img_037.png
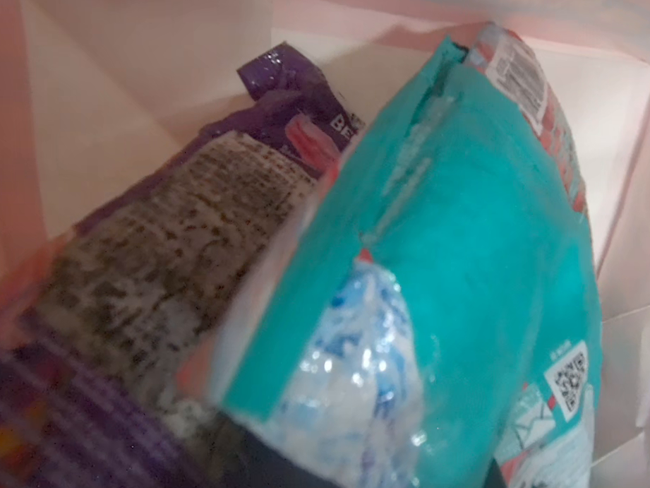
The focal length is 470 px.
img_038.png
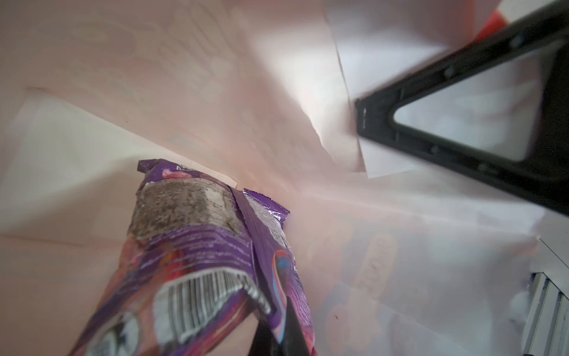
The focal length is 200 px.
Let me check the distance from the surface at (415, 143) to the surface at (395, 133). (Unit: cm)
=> 0.9
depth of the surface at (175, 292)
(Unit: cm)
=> 6.1
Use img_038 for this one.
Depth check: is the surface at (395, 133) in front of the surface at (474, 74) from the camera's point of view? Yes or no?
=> No
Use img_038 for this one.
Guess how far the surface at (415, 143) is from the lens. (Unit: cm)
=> 9.1
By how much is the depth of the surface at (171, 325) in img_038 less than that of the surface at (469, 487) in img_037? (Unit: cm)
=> 2.1
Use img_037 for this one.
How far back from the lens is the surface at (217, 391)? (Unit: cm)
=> 7.4
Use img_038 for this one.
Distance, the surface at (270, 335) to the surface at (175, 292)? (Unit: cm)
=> 3.3
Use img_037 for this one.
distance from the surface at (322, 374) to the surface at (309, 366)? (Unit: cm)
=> 0.2
